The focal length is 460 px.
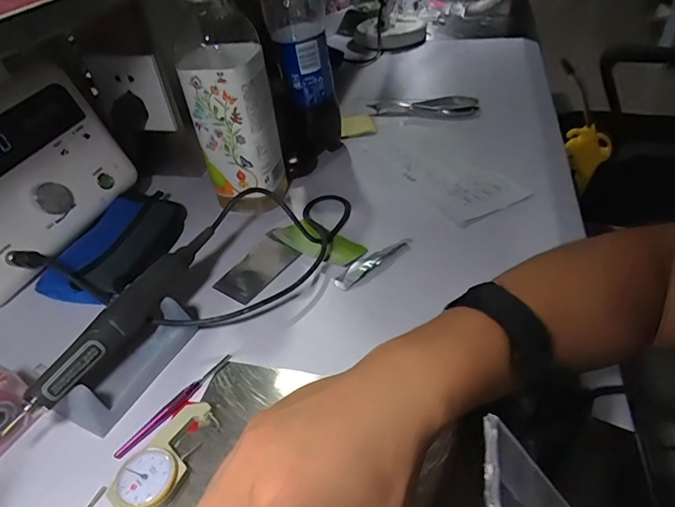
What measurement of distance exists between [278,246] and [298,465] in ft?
0.979

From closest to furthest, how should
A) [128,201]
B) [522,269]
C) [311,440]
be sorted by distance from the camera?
1. [311,440]
2. [522,269]
3. [128,201]

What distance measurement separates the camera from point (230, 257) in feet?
1.507

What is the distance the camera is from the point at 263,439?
20.3 centimetres

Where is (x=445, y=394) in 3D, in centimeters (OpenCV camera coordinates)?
(5.2, 6.8, 22.0)

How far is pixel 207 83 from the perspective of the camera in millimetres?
420

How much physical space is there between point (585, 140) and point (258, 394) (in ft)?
1.713

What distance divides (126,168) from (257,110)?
0.189 m

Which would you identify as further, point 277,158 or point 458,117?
point 458,117

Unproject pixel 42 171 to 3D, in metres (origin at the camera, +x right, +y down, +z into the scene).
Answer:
(-0.289, -0.080, 0.447)

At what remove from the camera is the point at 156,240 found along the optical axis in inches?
17.91

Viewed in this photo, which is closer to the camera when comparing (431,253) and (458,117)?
(431,253)

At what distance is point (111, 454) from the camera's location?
1.014 ft

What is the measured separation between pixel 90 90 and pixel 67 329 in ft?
0.917

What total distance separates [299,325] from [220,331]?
65 mm

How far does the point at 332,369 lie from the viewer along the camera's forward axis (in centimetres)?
36.4

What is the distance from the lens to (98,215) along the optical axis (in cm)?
49.1

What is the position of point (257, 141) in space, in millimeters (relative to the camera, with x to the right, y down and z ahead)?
(-80, -112, 456)

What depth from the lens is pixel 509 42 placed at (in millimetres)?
1058

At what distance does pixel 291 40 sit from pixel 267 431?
446 mm

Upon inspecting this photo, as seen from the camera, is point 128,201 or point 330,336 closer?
point 330,336

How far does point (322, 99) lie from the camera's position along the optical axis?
56.1 cm

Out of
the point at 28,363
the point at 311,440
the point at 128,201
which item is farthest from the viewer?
the point at 128,201
